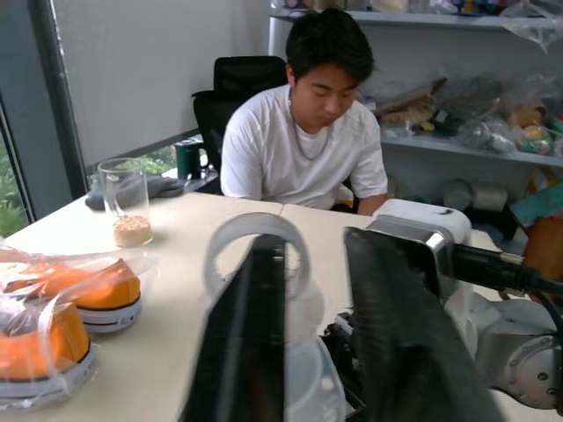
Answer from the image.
- is the person at pixel <309, 132> further away than 62 cm from cam
Reply YES or NO.
- YES
- Which has the larger depth value, the spot at pixel <456, 290> or the spot at pixel <457, 135>?
- The spot at pixel <457, 135>
- what is distance between the person at pixel <309, 132> and the spot at pixel <504, 362>
No need to be exact.
- About 79 cm
- Is the spot at pixel <27, 134> farther from the camera than the spot at pixel <55, 397>? Reply YES or NO.
- YES
- depth from camera for the spot at pixel <303, 105>
No need to be exact.
- About 86 cm
- does the spot at pixel <504, 362> sit closer to the lens than the spot at pixel <414, 134> does
Reply YES or NO.
- YES
- Distance between the spot at pixel <456, 290> and the spot at pixel <303, 105> please
No need to be exact.
- About 75 cm
